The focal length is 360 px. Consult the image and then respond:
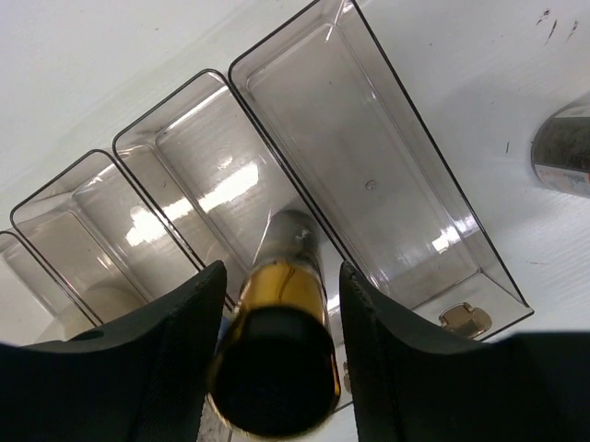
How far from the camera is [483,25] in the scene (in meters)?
0.241

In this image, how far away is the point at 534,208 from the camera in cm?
27.5

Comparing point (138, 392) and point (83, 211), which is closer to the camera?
point (138, 392)

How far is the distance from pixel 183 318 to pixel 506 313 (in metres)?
0.294

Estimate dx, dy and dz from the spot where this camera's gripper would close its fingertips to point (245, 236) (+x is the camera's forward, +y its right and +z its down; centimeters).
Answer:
(13.3, -3.2, -0.7)

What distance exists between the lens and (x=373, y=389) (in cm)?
8.0

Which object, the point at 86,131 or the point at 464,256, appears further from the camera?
the point at 464,256

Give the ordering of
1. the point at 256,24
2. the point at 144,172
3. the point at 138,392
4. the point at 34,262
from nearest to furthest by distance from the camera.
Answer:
the point at 138,392 < the point at 256,24 < the point at 144,172 < the point at 34,262

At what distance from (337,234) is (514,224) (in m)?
0.137

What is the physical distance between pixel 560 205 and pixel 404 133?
0.135 metres

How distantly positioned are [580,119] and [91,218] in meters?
0.347

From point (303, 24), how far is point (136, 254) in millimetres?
211

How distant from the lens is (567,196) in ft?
0.892

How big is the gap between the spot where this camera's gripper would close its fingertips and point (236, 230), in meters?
0.138

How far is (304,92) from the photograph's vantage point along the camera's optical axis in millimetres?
253

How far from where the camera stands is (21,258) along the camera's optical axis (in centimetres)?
28.8

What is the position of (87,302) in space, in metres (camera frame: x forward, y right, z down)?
(0.252, -0.146, 0.055)

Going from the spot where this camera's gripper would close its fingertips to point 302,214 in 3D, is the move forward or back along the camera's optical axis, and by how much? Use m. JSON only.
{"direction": "forward", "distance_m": 0.127}

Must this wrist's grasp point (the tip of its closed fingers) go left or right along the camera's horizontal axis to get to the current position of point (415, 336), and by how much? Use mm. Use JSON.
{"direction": "right", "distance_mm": 30}

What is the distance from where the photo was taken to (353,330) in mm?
105

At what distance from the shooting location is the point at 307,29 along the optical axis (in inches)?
9.50

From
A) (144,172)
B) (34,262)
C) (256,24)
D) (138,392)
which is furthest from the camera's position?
(34,262)

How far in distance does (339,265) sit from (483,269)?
0.116 meters

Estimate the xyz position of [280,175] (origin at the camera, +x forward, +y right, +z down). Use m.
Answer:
(0.269, -0.011, -0.036)

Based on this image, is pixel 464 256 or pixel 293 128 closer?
pixel 293 128

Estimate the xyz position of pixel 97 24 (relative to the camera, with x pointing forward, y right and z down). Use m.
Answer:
(0.243, -0.134, -0.136)

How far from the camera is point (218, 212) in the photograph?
0.277 metres
